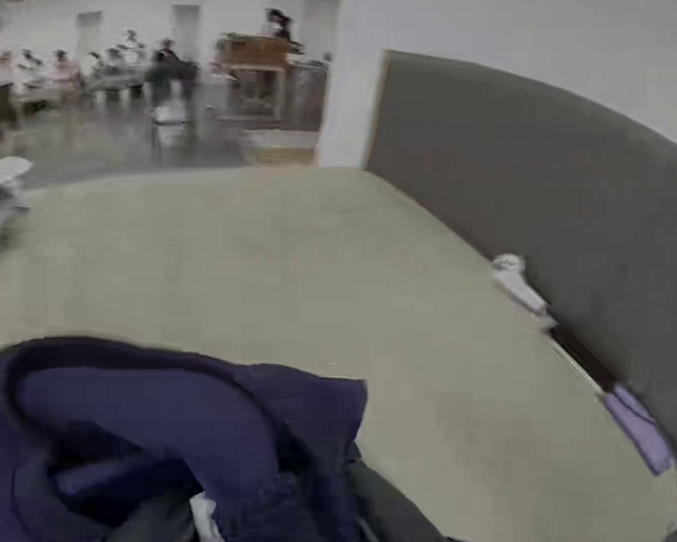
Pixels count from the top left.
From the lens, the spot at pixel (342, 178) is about 35.9 inches away.
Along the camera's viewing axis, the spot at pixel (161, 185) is 26.7 inches out.
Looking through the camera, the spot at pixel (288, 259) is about 20.3 inches away.
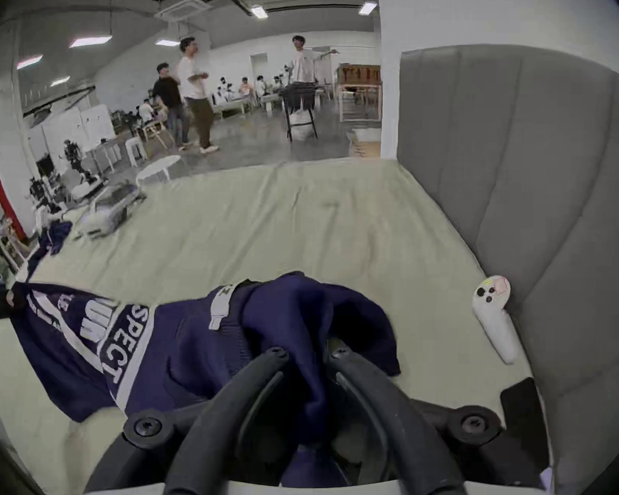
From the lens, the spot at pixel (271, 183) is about 23.7 inches away.
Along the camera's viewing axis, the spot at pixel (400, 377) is 8.4 inches out.
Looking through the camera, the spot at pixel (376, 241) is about 15.2 inches away.
